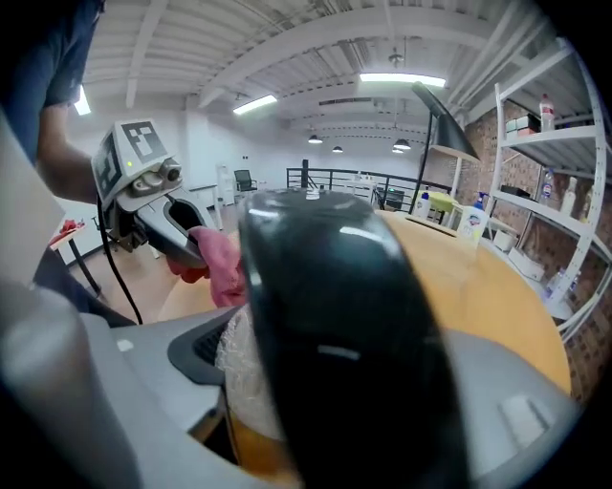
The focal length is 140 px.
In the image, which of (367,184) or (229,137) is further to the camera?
(229,137)

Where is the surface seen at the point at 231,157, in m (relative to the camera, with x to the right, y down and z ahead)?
(-1.937, -2.239, 3.361)

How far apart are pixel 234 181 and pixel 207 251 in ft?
13.64

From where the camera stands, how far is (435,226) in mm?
275

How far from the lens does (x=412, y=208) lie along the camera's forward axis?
1.364 ft

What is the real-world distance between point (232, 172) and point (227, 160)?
1.131ft

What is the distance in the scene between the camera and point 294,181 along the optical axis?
13.786ft

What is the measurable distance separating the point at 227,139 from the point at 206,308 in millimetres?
4405

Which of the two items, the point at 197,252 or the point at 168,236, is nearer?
the point at 168,236

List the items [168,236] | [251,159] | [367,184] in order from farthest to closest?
1. [251,159]
2. [367,184]
3. [168,236]

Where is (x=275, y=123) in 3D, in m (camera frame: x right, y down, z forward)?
(-0.907, -3.811, 3.940)

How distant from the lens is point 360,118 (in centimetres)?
316.7

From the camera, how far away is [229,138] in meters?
3.12

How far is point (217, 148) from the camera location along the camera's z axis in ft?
9.79

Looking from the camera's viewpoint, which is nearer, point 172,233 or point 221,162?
point 172,233

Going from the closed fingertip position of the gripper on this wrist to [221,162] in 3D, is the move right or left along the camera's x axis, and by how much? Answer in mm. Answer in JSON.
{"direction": "left", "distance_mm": 2122}

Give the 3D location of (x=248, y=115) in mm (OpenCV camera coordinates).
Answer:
(-1590, -3587, 3226)

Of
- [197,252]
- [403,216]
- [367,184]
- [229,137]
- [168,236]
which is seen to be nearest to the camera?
[168,236]

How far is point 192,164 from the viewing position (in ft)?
8.67

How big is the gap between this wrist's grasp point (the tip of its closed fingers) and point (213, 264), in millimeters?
94

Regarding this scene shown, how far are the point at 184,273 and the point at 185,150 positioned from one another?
154.66 inches

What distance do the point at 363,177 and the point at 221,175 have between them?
3408 millimetres

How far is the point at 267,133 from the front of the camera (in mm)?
3871

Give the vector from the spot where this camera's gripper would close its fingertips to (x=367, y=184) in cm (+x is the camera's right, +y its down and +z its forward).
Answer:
(114.1, -102.9, 224.0)

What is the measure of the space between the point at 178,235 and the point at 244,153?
4.52 m

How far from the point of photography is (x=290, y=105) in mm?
2963
